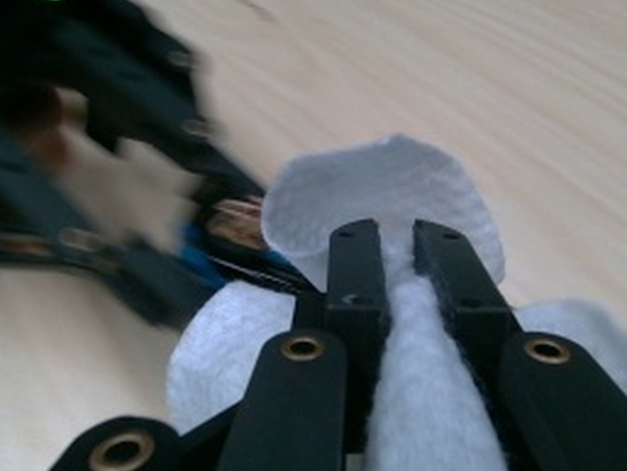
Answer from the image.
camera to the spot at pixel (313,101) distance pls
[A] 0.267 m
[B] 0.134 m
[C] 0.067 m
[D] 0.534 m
[A] 0.267 m
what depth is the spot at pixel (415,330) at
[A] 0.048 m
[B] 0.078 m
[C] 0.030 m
[B] 0.078 m
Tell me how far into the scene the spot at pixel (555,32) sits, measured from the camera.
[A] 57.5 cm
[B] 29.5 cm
[B] 29.5 cm
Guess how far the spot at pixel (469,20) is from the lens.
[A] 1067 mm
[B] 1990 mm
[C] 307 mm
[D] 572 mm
[C] 307 mm
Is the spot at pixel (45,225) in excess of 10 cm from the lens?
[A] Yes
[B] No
[A] Yes
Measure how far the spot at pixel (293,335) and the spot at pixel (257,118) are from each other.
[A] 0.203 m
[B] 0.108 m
[A] 0.203 m
